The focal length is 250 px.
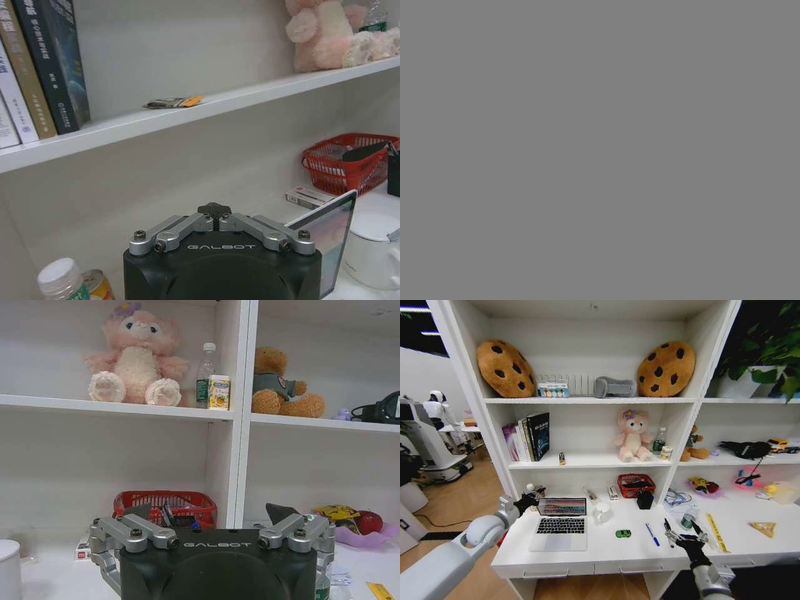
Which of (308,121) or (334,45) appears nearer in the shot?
(334,45)

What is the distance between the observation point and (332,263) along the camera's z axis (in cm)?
35.7

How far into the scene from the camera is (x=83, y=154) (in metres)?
0.491

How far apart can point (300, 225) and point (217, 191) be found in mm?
385

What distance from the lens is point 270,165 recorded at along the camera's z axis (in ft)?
2.370

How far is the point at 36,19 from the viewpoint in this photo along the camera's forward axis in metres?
0.275

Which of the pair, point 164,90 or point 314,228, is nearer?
point 314,228

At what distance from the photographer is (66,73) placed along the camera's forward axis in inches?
12.96

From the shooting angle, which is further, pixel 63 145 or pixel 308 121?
pixel 308 121

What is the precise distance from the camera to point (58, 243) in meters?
0.500

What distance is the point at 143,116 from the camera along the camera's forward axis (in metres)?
0.343

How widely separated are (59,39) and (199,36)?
0.312 meters

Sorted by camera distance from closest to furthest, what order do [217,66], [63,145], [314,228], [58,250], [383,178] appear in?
[63,145] → [314,228] → [58,250] → [217,66] → [383,178]

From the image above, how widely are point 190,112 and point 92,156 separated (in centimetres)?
28.0

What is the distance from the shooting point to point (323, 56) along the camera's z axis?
0.530 m

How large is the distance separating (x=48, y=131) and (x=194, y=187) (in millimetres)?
380

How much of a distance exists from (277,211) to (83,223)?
0.483 metres

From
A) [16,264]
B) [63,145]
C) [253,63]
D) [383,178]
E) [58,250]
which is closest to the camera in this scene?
[63,145]

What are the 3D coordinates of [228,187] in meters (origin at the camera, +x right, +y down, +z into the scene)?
(0.077, 0.093, 0.668)

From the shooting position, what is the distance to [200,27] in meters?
0.553

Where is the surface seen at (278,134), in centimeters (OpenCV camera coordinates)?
(22.8, -5.7, 71.4)

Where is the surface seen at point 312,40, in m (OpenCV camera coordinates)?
(0.256, -0.258, 0.554)

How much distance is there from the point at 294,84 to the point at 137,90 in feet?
1.017
